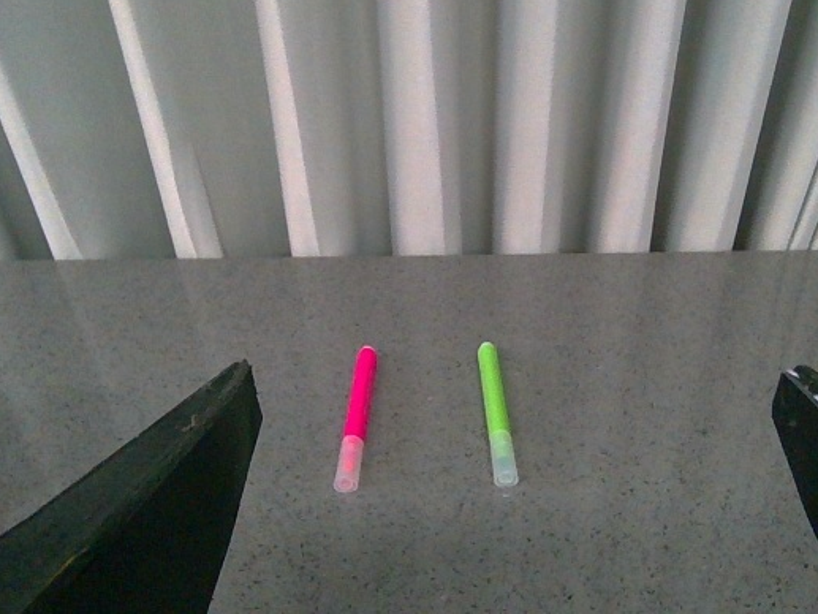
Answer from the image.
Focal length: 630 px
If a robot that mixes up left and right were told to grab the one on the right in this view, which of the lime green pen at (503, 459) or the pink pen at (355, 431) would it grab? Answer in JSON. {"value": "the pink pen"}
In a pixel editor, which arrow, right or left, would you hold to drag a marker placed on the lime green pen at (503, 459) over to the pink pen at (355, 431)? Answer in JSON. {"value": "left"}
